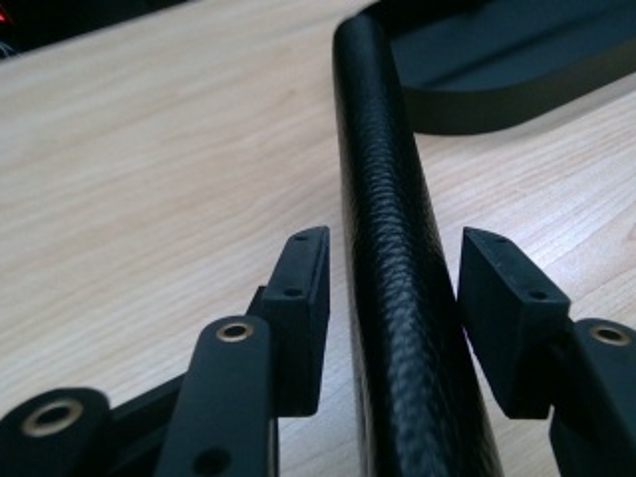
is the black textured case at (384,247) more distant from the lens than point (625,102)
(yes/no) no
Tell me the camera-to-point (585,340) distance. Looks like 6.5 cm.
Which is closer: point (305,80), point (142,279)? Pretty sure it's point (142,279).
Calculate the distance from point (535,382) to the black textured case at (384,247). About 4.1 cm, straight-line.
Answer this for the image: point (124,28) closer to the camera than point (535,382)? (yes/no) no
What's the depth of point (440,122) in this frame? About 24.9 cm.
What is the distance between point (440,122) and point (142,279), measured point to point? Somewhere around 18.4 cm.
